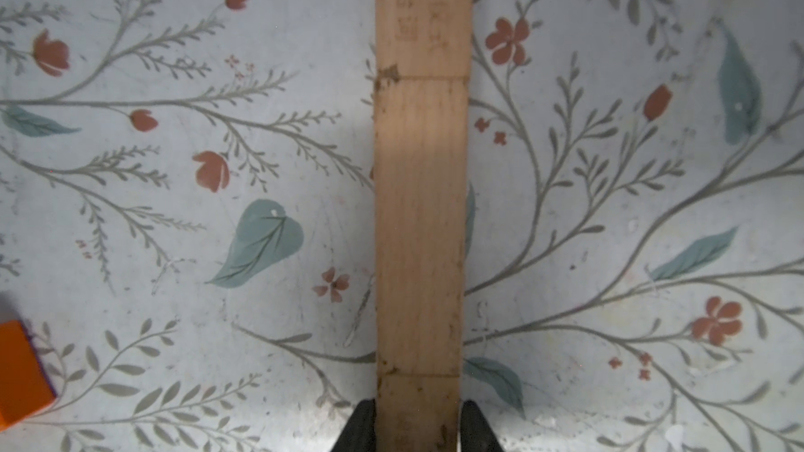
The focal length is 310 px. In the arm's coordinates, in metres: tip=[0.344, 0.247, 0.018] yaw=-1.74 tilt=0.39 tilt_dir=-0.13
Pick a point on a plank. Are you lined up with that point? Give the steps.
Plank: pixel (420, 223)
Where the gripper would land: (422, 419)
Gap right in the picture ≈ -0.002 m
Gap up in the picture ≈ 0.058 m
Picture right, in the arm's axes = (cos(yaw), sin(yaw)) = (cos(-1.74), sin(-1.74)) = (-0.168, -0.986)
Picture up, in the arm's axes = (-sin(yaw), cos(yaw)) = (0.986, -0.168)
Move = gap right × picture right + gap up × picture up = -0.002 × (-0.168, -0.986) + 0.058 × (0.986, -0.168) = (0.058, -0.008) m
New position = tip + move = (0.344, 0.247) + (0.058, -0.008) = (0.402, 0.239) m
Distance to move = √(0.058² + (-0.008)²) = 0.059 m
Lined up (within 0.02 m)? 0.059 ≥ 0.02, so no
